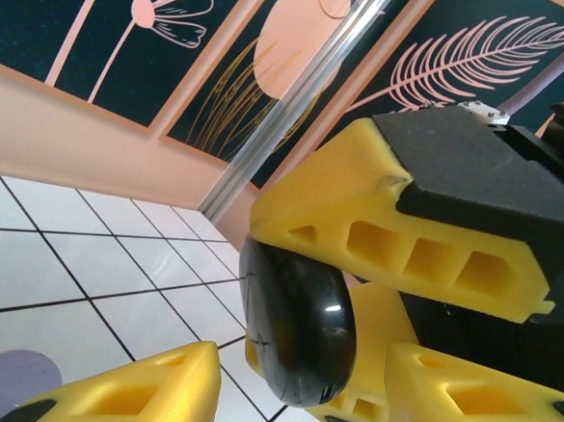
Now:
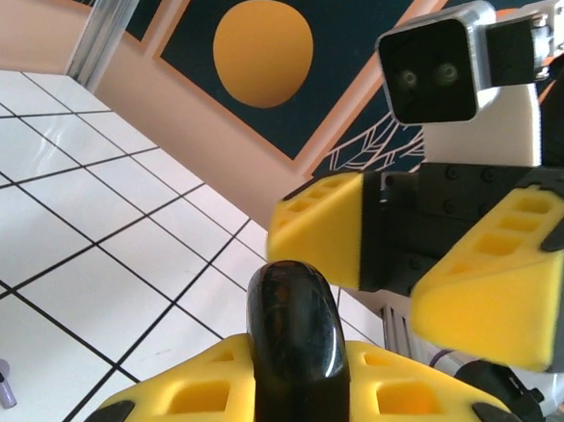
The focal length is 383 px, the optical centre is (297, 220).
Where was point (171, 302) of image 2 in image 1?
[266, 420]
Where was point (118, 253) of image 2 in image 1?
[226, 364]
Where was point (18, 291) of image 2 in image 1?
hidden
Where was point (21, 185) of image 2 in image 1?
[162, 292]
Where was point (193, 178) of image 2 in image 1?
hidden
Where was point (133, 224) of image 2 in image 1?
[239, 340]
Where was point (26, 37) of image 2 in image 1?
[180, 181]
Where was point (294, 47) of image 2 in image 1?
hidden
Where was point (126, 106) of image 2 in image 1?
[238, 239]
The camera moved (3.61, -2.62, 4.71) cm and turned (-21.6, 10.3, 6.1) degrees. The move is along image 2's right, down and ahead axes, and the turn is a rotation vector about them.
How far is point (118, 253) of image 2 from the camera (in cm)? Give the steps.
Same point in image 1: (226, 364)
Lens distortion: small
With the camera's turn undone = (226, 364) rotated by (21.6, -10.3, -6.1) degrees = (167, 226)
Shift in x = 167 - 118 = 49 px
Pixels from centre = 167 - 297 = -130 px
Depth = (focal length · move right - pixels from centre · move ahead) / shift = (383 · 3.61 - (-130) · 4.71) / 49 = (1382.63 - (-612.3)) / 49 = 1994.93 / 49 = 40.7 cm
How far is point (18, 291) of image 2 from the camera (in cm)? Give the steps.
Same point in image 1: hidden, so can't triangulate
Estimated depth ≈ 29.8 cm
